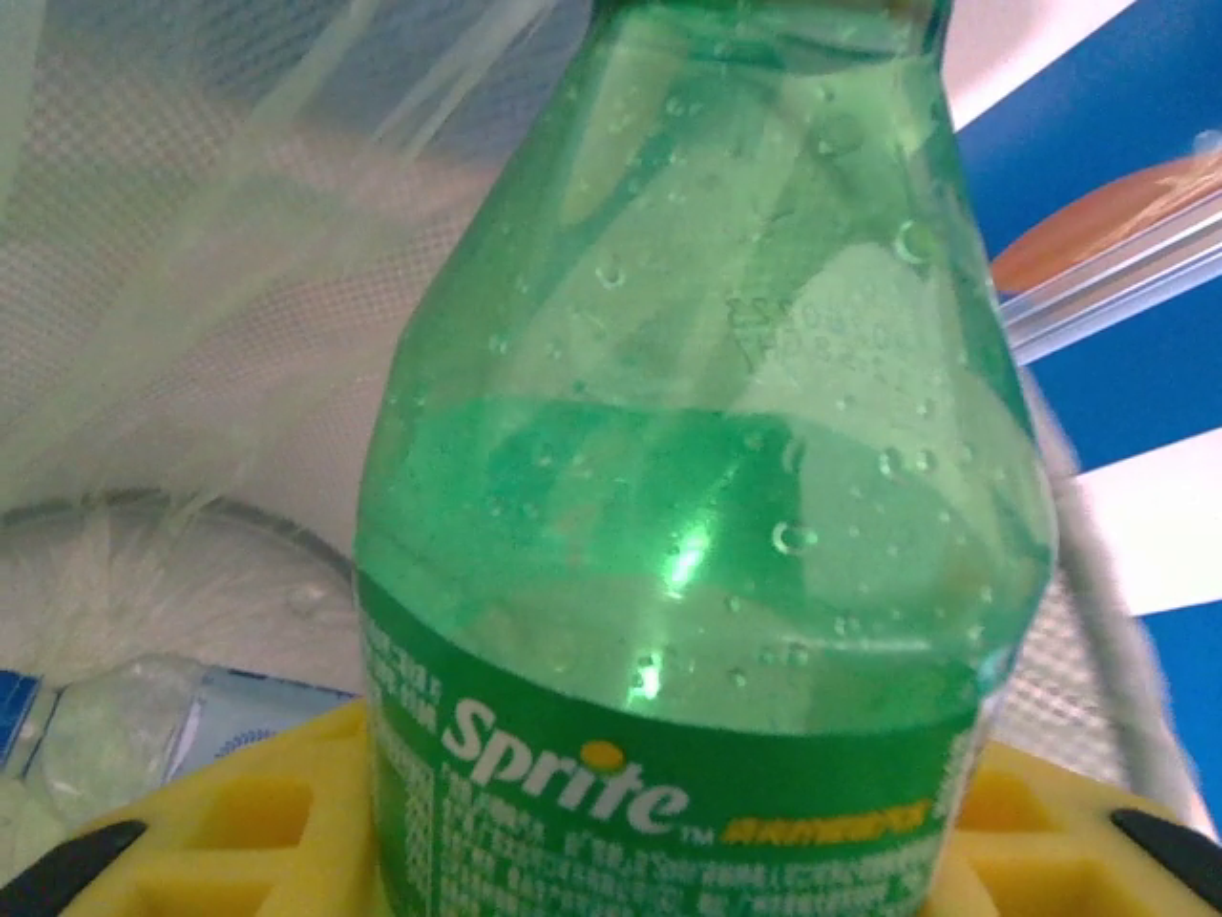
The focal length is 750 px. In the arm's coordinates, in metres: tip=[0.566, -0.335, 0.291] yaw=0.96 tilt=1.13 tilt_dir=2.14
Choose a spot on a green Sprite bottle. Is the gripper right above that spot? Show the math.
Green Sprite bottle: pixel (707, 478)
Spot straight below the gripper: (624, 737)
Error right in the picture: about -0.027 m (measured in the arm's xy plane; from this camera angle, the point appears right of the landing spot)
Error up in the picture: about 0.008 m
Picture right, in the arm's axes = (cos(yaw), sin(yaw)) = (cos(0.96), sin(0.96)) = (0.574, 0.819)
Picture up, in the arm's axes = (-sin(yaw), cos(yaw)) = (-0.819, 0.574)
Move = error right * picture right + error up * picture up = -0.027 * (0.574, 0.819) + 0.008 * (-0.819, 0.574) = (-0.022, -0.018) m
New position = tip + move = (0.566, -0.335) + (-0.022, -0.018) = (0.544, -0.353) m
Length of the move = sqrt((-0.022)^2 + (-0.018)^2) = 0.028 m
Lined up (within 0.02 m)? 0.028 >= 0.02, so no
